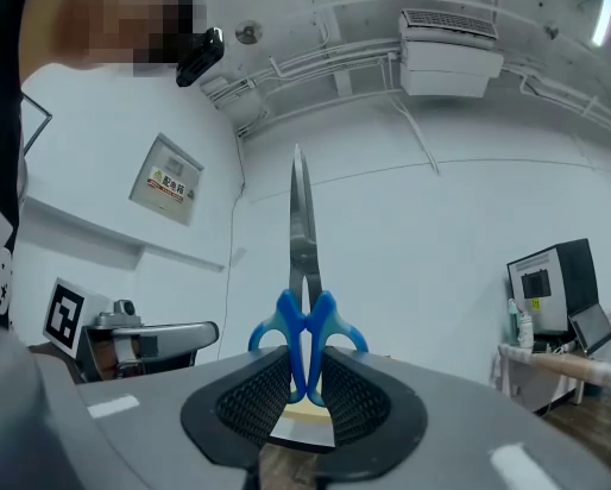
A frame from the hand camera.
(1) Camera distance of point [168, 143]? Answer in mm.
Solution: around 1073 mm
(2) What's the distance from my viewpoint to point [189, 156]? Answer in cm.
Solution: around 125.1 cm
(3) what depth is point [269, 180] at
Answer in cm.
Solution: around 176.2 cm
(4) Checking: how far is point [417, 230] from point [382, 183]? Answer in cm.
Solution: around 47.4 cm
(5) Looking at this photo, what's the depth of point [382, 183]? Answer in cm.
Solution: around 135.9 cm
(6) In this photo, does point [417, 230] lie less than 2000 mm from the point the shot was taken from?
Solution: yes
